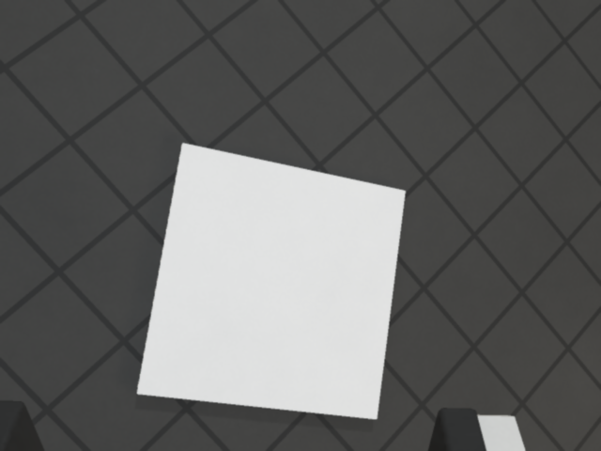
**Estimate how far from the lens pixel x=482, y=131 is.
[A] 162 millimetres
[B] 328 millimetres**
A

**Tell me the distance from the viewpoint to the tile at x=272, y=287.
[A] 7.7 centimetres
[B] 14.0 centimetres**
B

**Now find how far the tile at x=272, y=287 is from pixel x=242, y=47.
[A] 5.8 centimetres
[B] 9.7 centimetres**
A

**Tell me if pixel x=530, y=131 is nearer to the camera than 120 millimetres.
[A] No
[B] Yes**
A

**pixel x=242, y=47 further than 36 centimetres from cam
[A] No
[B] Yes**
A

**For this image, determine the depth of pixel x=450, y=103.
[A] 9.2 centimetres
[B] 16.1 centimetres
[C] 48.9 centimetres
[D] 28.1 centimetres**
B

